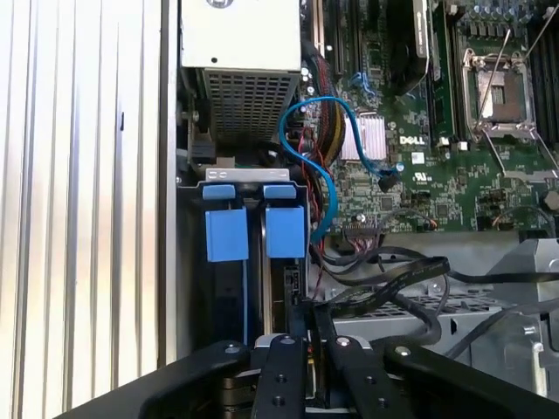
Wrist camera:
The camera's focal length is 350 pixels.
For point (112, 175) and point (425, 344), which is farther from the camera?
=> Point (112, 175).
Looking at this photo, is point (487, 360) farther from the camera than point (181, 380)?
=> Yep.
Say which is more distant from the camera: point (137, 312) or point (409, 370).
=> Point (137, 312).
How far away from the viewer does point (185, 105) sit?
=> Around 19.5 centimeters.
What is the distance between point (487, 360) and point (181, 380), measured point to point?
=> Around 22.5 centimeters.
How far do you reckon point (409, 370) is from point (425, 344)?
=> Around 16.4 centimeters.
